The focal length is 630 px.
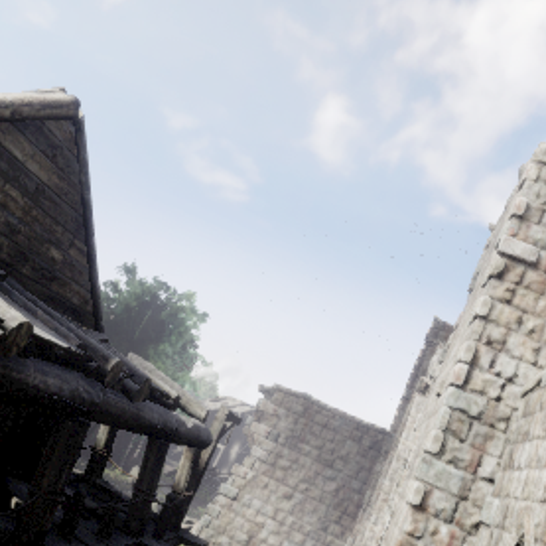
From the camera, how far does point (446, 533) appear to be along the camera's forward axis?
32.9 ft

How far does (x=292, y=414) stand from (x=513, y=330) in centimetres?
1541

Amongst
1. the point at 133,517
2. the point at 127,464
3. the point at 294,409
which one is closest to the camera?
the point at 133,517

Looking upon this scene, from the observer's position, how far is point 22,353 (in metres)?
7.65

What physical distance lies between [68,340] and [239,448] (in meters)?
74.4

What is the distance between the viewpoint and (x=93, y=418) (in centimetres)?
987

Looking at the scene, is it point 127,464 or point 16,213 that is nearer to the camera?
point 16,213

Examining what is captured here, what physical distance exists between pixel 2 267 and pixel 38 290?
1.11 meters

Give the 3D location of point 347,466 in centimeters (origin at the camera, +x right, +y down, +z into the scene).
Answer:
(295, 723, 2423)

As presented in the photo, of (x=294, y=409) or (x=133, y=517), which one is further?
(x=294, y=409)

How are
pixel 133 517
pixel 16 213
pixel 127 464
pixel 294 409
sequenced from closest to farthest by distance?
pixel 16 213 → pixel 133 517 → pixel 294 409 → pixel 127 464

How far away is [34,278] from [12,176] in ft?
6.84

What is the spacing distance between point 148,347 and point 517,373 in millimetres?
26123

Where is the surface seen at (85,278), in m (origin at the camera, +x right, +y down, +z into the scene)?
(-3.59, 0.07, 12.67)

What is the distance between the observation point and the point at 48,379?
8.02 m

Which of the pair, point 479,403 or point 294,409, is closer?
point 479,403

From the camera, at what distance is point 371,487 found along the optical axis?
22.7 meters

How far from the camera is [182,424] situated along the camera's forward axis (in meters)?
13.5

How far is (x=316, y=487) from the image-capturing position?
952 inches

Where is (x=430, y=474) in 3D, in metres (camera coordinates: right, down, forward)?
(2.60, 3.22, 10.28)

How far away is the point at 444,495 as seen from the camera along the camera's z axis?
401 inches

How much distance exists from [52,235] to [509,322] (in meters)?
8.12

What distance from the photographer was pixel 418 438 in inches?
546
